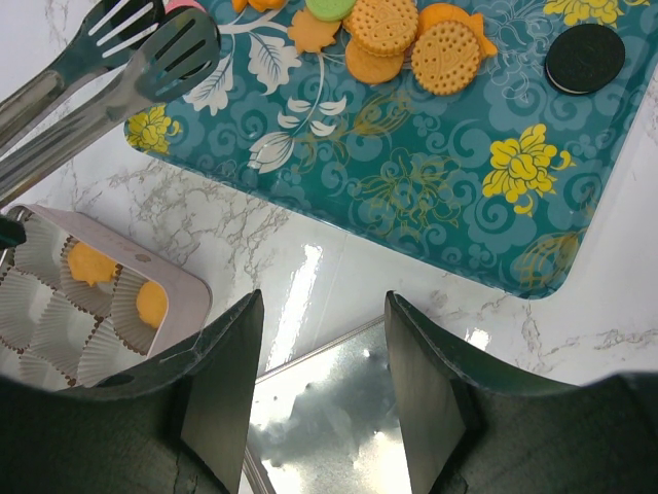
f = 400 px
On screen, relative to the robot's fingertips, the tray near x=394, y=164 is higher.
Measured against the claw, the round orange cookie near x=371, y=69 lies right.
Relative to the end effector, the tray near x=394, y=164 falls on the right.
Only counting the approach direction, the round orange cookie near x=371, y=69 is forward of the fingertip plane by 20.9 cm.
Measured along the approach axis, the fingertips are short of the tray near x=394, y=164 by 16.5 cm.
